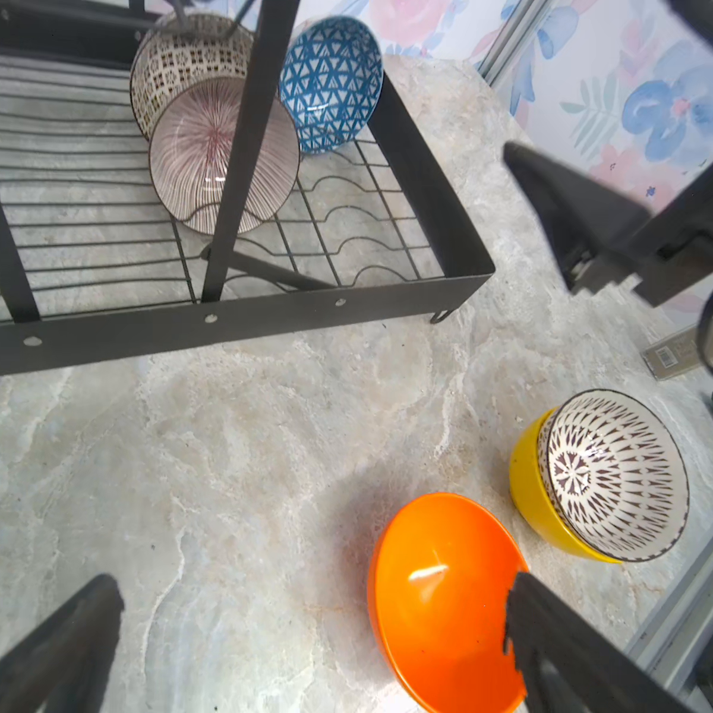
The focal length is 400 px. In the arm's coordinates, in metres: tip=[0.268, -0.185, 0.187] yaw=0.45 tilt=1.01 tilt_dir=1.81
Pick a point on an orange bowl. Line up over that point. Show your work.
Orange bowl: at (448, 562)
Where the gripper would land: (217, 601)
Offset right in the image: about 0.152 m
Offset up in the image: about 0.021 m
Image right, in the arm's axes = (cos(yaw), sin(yaw)) = (cos(0.45), sin(0.45)) = (0.900, 0.435)
Image up, in the arm's axes = (-sin(yaw), cos(yaw)) = (-0.435, 0.900)
Move = offset right * image right + offset up * image up = 0.152 * (0.900, 0.435) + 0.021 * (-0.435, 0.900) = (0.128, 0.085) m
Target = tip + move = (0.268, -0.185) + (0.128, 0.085) = (0.396, -0.100) m
Distance to move = sqrt(0.128^2 + 0.085^2) = 0.154 m
Lined up to begin with (within 0.02 m)? 0.154 >= 0.02, so no
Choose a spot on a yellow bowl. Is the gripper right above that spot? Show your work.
Yellow bowl: at (527, 488)
Where the gripper would land: (217, 601)
Offset right in the image: about 0.220 m
Offset up in the image: about 0.069 m
Image right, in the arm's axes = (cos(yaw), sin(yaw)) = (cos(0.45), sin(0.45)) = (0.900, 0.435)
Image up, in the arm's axes = (-sin(yaw), cos(yaw)) = (-0.435, 0.900)
Move = offset right * image right + offset up * image up = 0.220 * (0.900, 0.435) + 0.069 * (-0.435, 0.900) = (0.168, 0.158) m
Target = tip + move = (0.268, -0.185) + (0.168, 0.158) = (0.436, -0.027) m
Distance to move = sqrt(0.168^2 + 0.158^2) = 0.231 m
Lined up (within 0.02 m)? 0.231 >= 0.02, so no
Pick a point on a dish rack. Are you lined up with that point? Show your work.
Dish rack: at (92, 286)
Where the gripper would land: (217, 601)
Offset right in the image: about -0.114 m
Offset up in the image: about 0.192 m
Image right, in the arm's axes = (cos(yaw), sin(yaw)) = (cos(0.45), sin(0.45)) = (0.900, 0.435)
Image up, in the arm's axes = (-sin(yaw), cos(yaw)) = (-0.435, 0.900)
Move = offset right * image right + offset up * image up = -0.114 * (0.900, 0.435) + 0.192 * (-0.435, 0.900) = (-0.186, 0.123) m
Target = tip + move = (0.268, -0.185) + (-0.186, 0.123) = (0.082, -0.062) m
Distance to move = sqrt((-0.186)^2 + 0.123^2) = 0.223 m
Lined up (within 0.02 m)? 0.223 >= 0.02, so no
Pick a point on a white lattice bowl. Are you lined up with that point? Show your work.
White lattice bowl: at (611, 464)
Where the gripper would land: (217, 601)
Offset right in the image: about 0.308 m
Offset up in the image: about 0.092 m
Image right, in the arm's axes = (cos(yaw), sin(yaw)) = (cos(0.45), sin(0.45)) = (0.900, 0.435)
Image up, in the arm's axes = (-sin(yaw), cos(yaw)) = (-0.435, 0.900)
Move = offset right * image right + offset up * image up = 0.308 * (0.900, 0.435) + 0.092 * (-0.435, 0.900) = (0.237, 0.217) m
Target = tip + move = (0.268, -0.185) + (0.237, 0.217) = (0.505, 0.032) m
Distance to move = sqrt(0.237^2 + 0.217^2) = 0.321 m
Lined up (within 0.02 m)? 0.321 >= 0.02, so no
